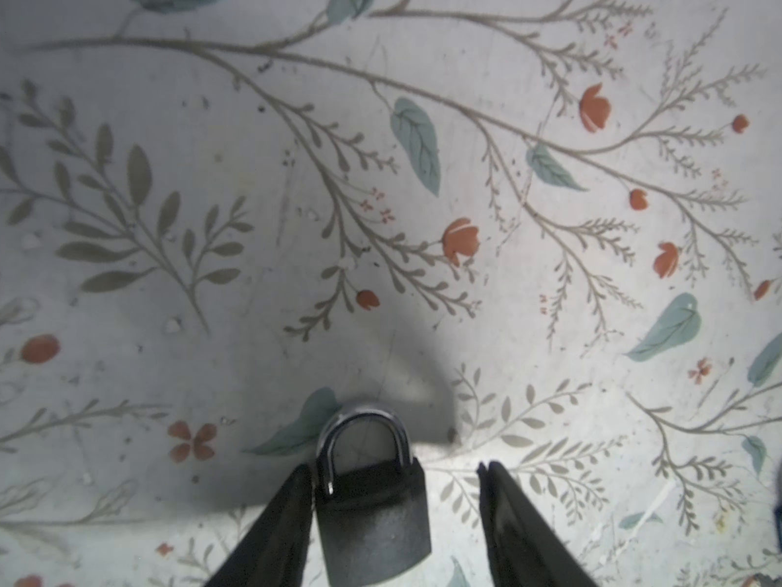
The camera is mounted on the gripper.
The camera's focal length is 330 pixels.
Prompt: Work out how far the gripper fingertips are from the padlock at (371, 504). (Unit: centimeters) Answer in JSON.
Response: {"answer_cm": 0.8}

